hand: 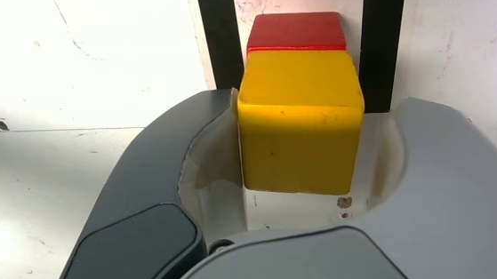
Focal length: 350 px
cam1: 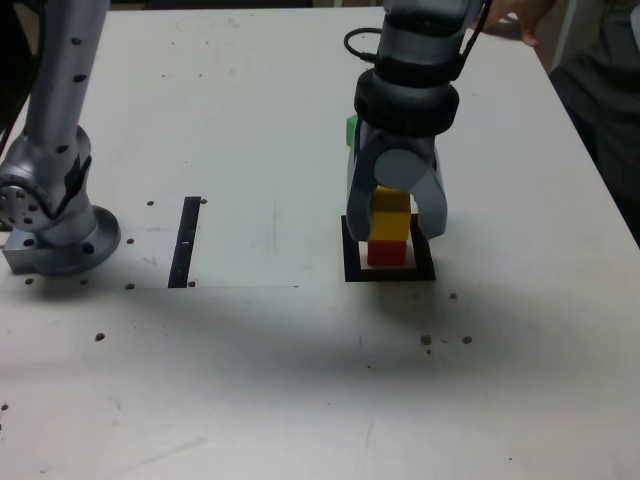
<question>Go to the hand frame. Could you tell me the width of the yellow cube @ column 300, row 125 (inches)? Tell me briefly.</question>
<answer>The breadth of the yellow cube @ column 300, row 125 is about 1.5 inches.</answer>
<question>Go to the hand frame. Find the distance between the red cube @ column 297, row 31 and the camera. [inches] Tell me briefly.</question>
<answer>The distance from the camera to the red cube @ column 297, row 31 is 5.9 inches.</answer>
